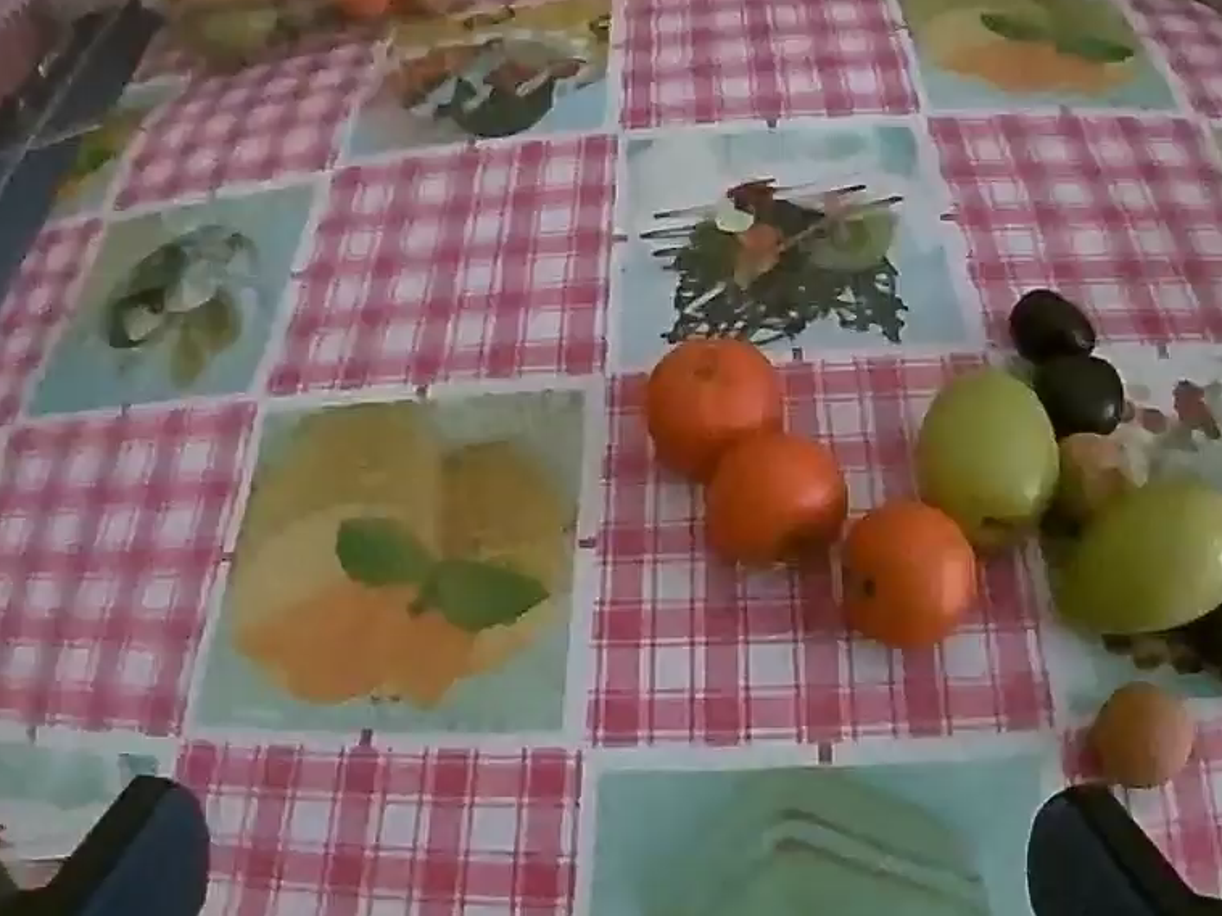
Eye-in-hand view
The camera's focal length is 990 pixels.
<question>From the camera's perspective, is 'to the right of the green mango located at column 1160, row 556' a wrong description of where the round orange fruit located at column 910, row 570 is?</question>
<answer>yes</answer>
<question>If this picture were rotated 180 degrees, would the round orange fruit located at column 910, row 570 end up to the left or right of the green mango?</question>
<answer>right</answer>
